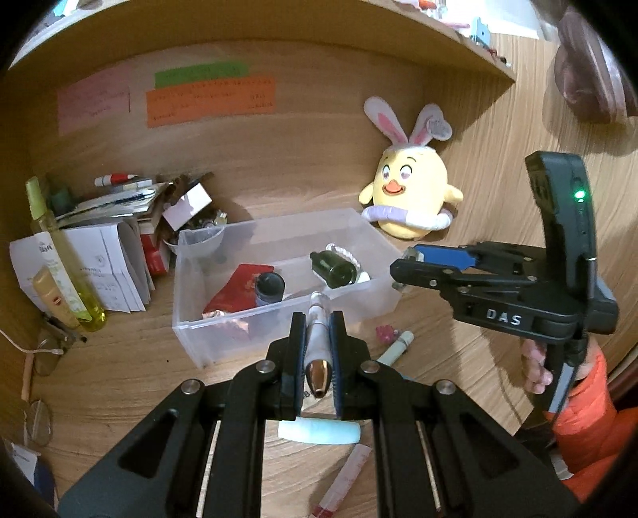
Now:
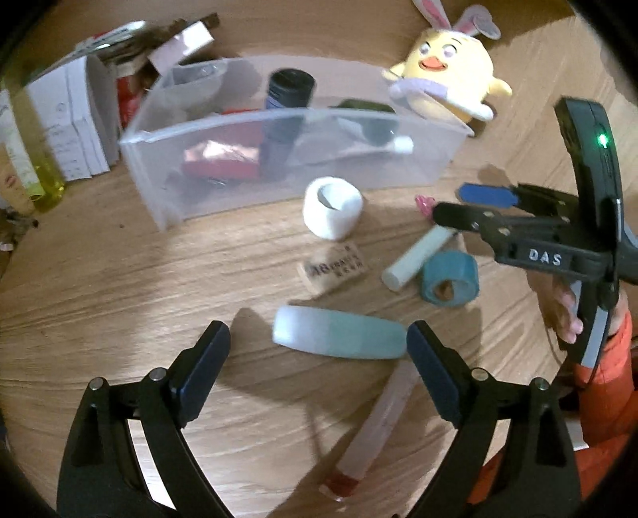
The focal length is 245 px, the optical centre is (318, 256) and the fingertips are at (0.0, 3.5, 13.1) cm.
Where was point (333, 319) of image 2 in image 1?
[313, 423]
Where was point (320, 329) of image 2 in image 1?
[305, 429]
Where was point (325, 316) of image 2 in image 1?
[308, 422]
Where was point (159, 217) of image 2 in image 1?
[197, 360]
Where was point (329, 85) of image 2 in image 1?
[308, 229]
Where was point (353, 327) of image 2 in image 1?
[324, 426]
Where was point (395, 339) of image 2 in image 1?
[352, 431]
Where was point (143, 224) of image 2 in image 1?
[184, 360]
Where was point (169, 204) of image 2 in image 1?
[204, 354]
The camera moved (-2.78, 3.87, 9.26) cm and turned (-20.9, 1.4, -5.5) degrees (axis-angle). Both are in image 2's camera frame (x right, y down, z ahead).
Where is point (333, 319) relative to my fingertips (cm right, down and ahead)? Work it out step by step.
Same point in image 1: (313, 423)
Lens distortion: too large to triangulate
Estimated depth ≈ 12.1 cm
Right of the camera = (x − centre x) × depth / focal length = (333 − 318) × 12.1 / 245 = 0.7 cm
Down from the camera = (y − centre y) × depth / focal length = (319 − 256) × 12.1 / 245 = 3.1 cm
From the fingertips = (right, down, depth) − fingertips = (0.7, 3.1, 12.1) − (0.0, 3.5, 13.1) = (0.7, -0.4, -1.0) cm
Between the fingers? yes
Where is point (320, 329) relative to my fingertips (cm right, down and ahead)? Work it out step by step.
Same point in image 1: (305, 429)
Lens distortion: too large to triangulate
Estimated depth ≈ 11.7 cm
Right of the camera = (x − centre x) × depth / focal length = (320 − 318) × 11.7 / 245 = 0.1 cm
Down from the camera = (y − centre y) × depth / focal length = (329 − 256) × 11.7 / 245 = 3.5 cm
From the fingertips = (right, down, depth) − fingertips = (0.1, 3.5, 11.7) − (0.0, 3.5, 13.1) = (0.1, 0.0, -1.4) cm
Between the fingers? yes
